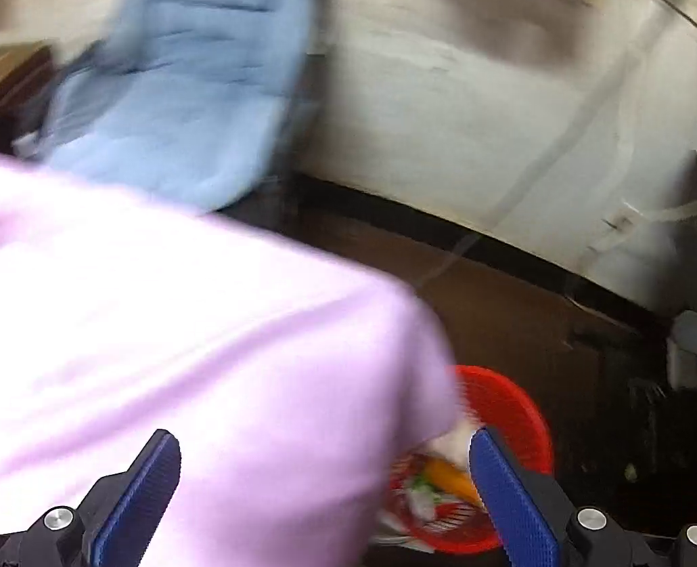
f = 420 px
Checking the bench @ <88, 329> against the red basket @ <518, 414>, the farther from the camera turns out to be the red basket.
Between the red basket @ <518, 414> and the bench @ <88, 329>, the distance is 450 millimetres.
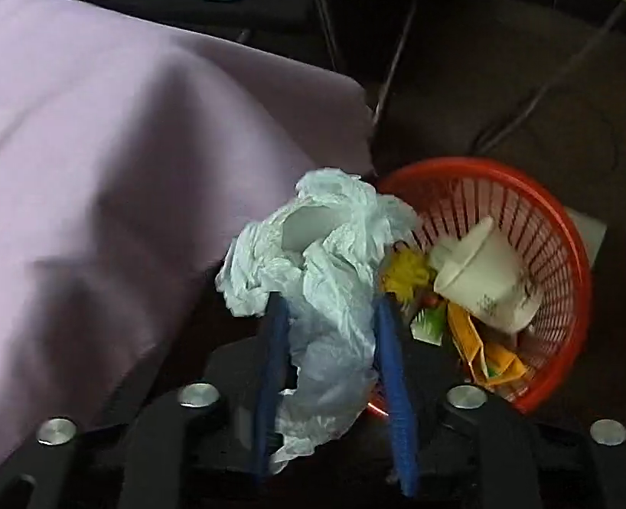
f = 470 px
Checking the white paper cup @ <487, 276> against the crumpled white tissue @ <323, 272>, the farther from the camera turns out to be the white paper cup.
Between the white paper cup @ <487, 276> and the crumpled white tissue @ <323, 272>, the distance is 298 millimetres.
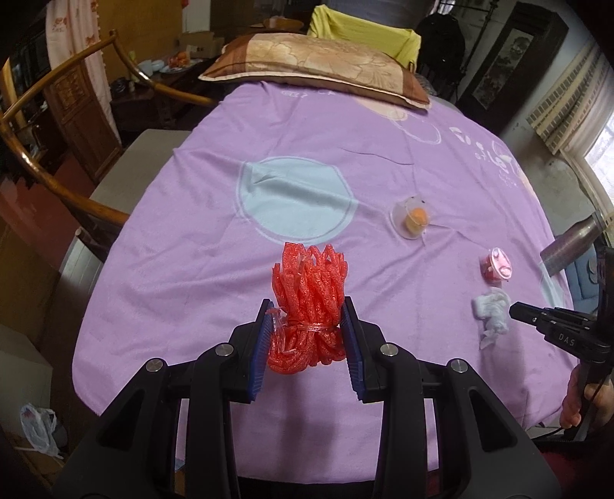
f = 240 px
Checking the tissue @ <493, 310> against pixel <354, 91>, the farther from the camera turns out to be pixel <354, 91>.
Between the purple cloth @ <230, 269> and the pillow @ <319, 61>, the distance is 519 millimetres.
